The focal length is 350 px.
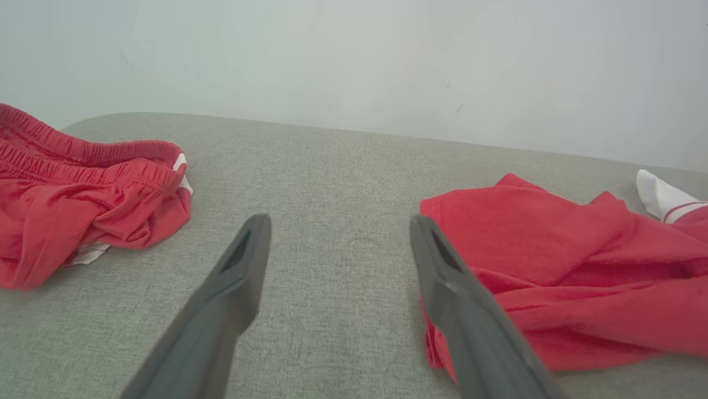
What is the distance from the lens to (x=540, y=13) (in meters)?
0.579

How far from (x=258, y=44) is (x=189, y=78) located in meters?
0.139

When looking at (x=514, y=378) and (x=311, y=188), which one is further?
(x=311, y=188)

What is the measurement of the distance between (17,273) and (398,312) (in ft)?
0.726

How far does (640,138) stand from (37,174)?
3.012ft

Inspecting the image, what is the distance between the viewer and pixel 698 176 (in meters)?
0.484

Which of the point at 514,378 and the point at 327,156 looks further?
the point at 327,156

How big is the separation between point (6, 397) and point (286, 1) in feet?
1.894

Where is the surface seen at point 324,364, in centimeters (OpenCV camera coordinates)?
(-1.6, 9.0, 18.4)

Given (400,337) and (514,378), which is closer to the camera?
(514,378)

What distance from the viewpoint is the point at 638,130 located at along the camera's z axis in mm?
690

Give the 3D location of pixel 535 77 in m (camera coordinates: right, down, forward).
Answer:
(0.316, -0.211, 0.631)

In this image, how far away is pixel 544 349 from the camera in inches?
8.18

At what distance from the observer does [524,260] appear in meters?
0.253

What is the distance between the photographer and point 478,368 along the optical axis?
6.9 centimetres

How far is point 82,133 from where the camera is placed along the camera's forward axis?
404 millimetres

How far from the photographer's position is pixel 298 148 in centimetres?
39.1

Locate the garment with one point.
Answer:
(585, 288)
